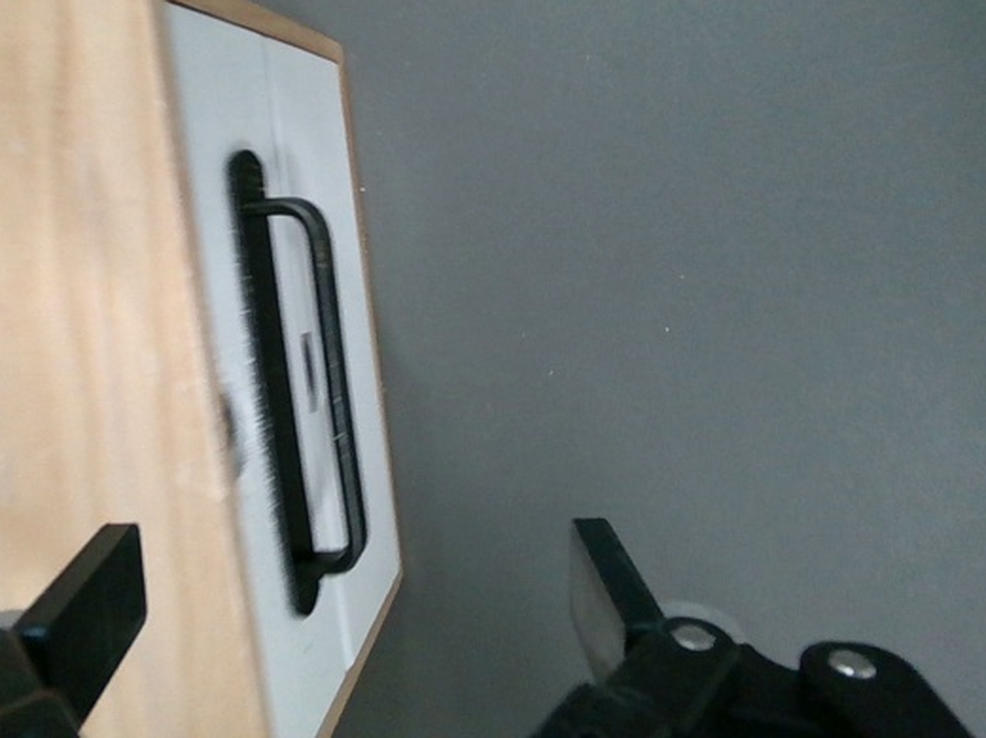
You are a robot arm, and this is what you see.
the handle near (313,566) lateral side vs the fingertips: Left.
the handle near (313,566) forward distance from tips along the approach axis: 15.3 centimetres.
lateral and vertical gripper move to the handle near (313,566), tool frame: Left 3.1 centimetres and down 7.3 centimetres.
